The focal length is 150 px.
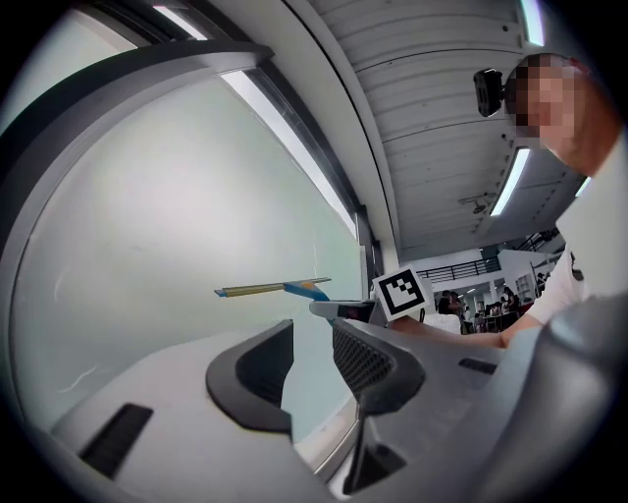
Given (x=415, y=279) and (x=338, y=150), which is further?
(x=338, y=150)

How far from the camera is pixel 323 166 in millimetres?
1173

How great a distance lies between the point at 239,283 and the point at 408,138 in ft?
6.022

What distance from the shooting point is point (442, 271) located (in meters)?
5.385

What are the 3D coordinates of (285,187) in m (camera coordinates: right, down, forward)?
(-0.109, -0.253, 0.572)

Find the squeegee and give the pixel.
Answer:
(279,288)

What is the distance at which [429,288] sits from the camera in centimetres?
166.3

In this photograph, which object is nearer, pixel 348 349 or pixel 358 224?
pixel 348 349

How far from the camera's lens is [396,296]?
18.8cm

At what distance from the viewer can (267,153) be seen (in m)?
0.506

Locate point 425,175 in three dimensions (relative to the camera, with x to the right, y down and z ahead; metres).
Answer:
(1.397, -0.915, 1.456)

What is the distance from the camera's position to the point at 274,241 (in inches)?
18.46

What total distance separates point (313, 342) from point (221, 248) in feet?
1.583

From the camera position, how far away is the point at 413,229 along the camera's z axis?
2.462 metres

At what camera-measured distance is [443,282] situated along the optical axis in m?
5.291

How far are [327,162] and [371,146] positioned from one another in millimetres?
448

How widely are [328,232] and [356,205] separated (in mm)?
995
